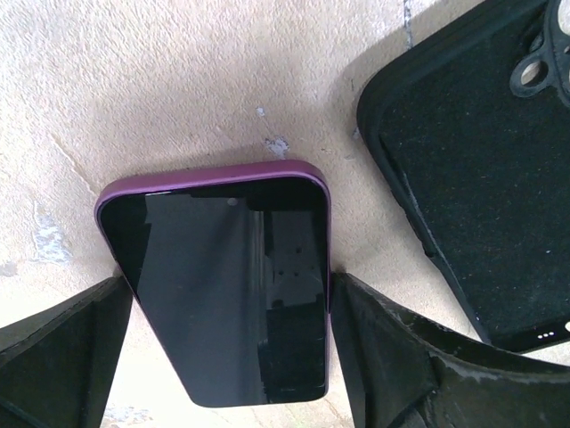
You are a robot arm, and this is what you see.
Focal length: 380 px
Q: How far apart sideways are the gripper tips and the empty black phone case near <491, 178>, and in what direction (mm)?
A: 80 millimetres right.
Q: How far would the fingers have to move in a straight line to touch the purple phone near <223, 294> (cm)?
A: 0.9 centimetres.
